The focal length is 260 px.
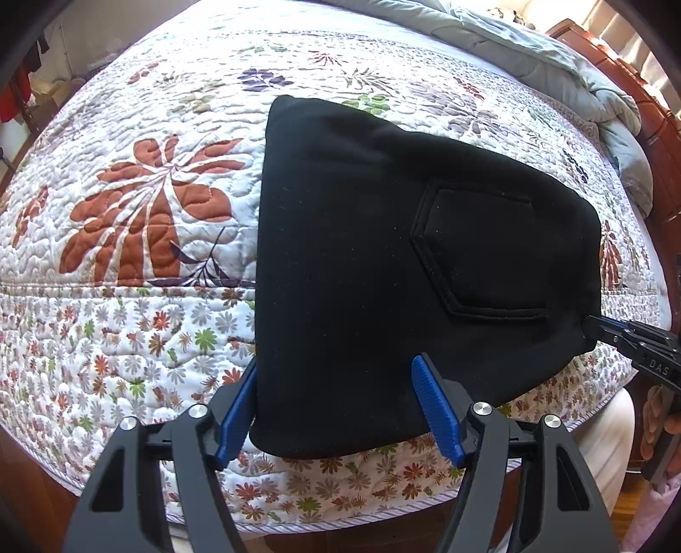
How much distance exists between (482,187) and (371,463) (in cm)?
19.4

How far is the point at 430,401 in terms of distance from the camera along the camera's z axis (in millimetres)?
87

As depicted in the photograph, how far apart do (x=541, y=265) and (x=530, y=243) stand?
0.018 m

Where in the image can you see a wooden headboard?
(656, 141)

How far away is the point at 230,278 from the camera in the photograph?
155mm

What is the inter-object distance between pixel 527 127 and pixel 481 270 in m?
0.446

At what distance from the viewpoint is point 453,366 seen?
12.9 centimetres

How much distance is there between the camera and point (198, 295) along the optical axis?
0.148 meters

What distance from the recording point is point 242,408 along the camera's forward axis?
8.1 centimetres

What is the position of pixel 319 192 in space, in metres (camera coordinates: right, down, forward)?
(-0.011, -0.051, 0.131)

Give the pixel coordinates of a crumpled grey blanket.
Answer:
[553,68]

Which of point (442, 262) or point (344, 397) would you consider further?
point (442, 262)

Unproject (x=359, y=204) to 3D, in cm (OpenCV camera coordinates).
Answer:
(1.0, -4.6, 13.6)

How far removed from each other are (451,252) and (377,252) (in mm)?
47

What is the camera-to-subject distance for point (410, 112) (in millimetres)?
250

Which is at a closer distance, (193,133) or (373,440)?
(373,440)

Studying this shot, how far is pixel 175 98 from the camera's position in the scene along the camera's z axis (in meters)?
0.200

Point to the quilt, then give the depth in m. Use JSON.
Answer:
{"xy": [141, 238], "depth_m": 0.144}

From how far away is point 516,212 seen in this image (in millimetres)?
155

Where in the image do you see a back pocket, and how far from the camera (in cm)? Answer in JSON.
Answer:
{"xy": [481, 255], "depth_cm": 14.6}

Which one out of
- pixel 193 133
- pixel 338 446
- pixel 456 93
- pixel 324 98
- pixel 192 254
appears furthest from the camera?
pixel 456 93

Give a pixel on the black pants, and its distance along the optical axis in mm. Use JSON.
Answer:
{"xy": [383, 255], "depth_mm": 134}
